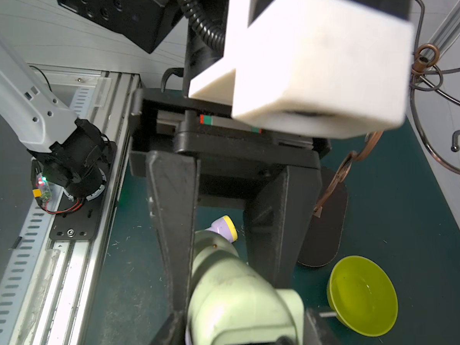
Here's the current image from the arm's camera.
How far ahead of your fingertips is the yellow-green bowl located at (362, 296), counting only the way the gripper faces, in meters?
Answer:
0.263 meters more.
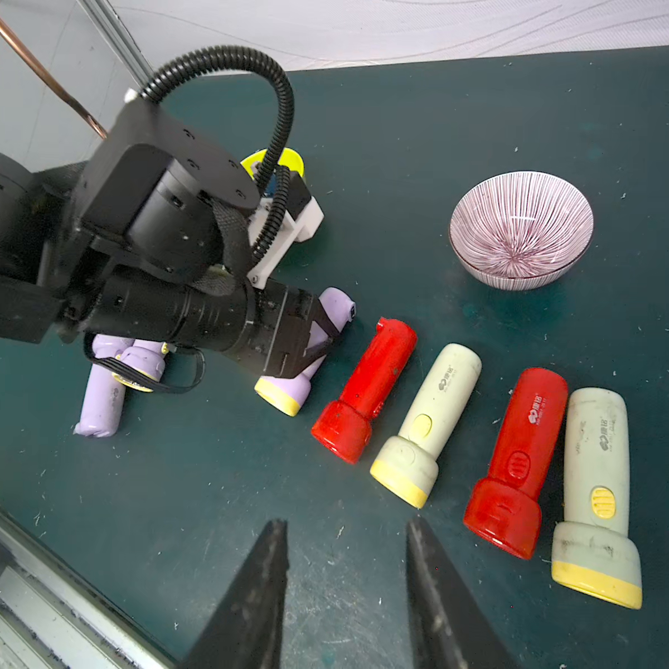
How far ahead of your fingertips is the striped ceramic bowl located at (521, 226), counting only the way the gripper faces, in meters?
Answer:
0.309 meters more.
